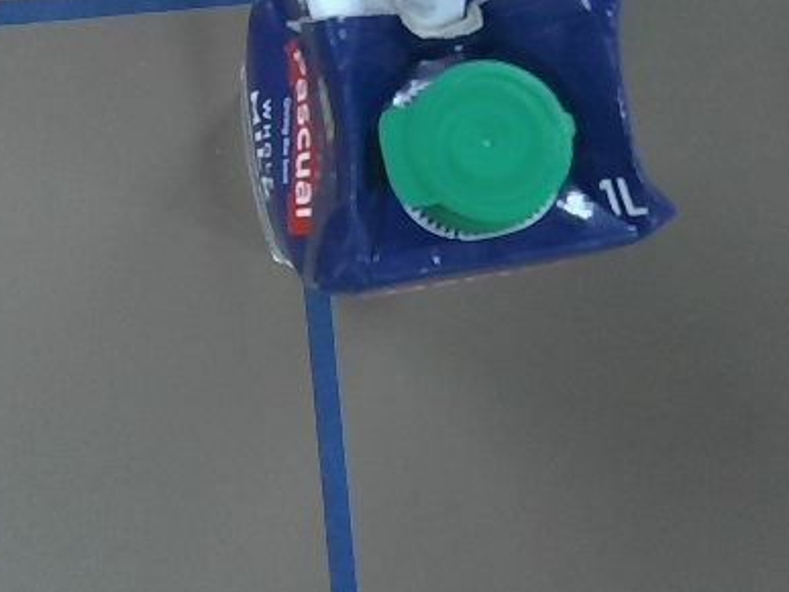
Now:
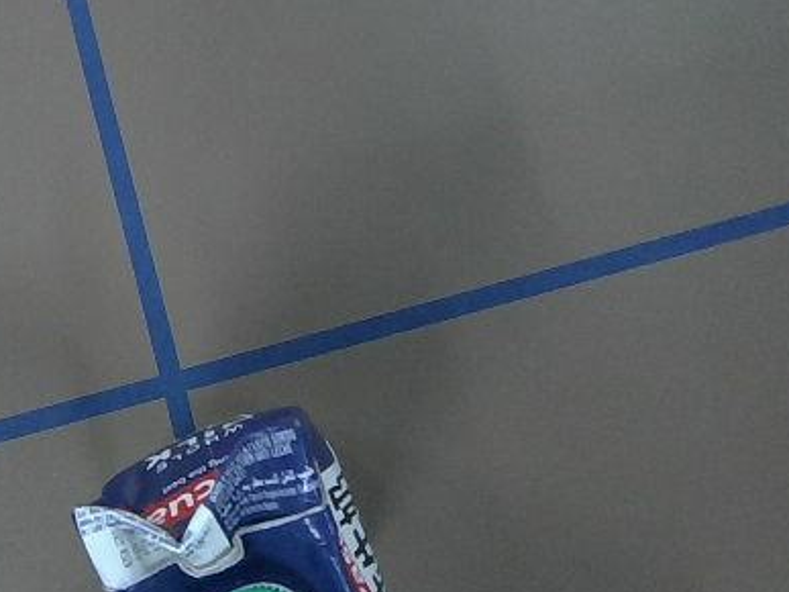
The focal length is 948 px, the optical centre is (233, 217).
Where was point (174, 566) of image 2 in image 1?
[395, 17]
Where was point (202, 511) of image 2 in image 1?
out of view
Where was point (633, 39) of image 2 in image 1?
out of view
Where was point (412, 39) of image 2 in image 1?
out of view
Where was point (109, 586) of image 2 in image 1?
[319, 16]
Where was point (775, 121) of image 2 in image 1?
out of view
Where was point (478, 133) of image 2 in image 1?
out of view
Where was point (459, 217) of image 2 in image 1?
out of view
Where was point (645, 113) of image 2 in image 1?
out of view
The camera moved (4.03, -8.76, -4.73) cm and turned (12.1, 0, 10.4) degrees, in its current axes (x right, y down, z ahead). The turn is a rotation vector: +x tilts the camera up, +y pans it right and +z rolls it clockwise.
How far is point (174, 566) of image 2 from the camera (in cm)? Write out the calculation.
Same point in image 1: (395, 17)
Lens distortion: small
Corrected for the turn = (395, 17) rotated by (-12.1, 0, -10.4) degrees = (371, 194)
Shift in y = 194 - 566 = -372 px
Pixels from centre = 194 - 217 = -23 px
Depth = (focal length × move down - pixels from centre × move ahead) / shift = (948 × (-8.76) - (-23) × (-4.73)) / (-372) = (-8304.48 - 108.79) / (-372) = -8413.27 / (-372) = 22.6 cm
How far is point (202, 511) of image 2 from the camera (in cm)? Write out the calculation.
Same point in image 1: out of view, so can't triangulate
Estimated depth ≈ 22.0 cm
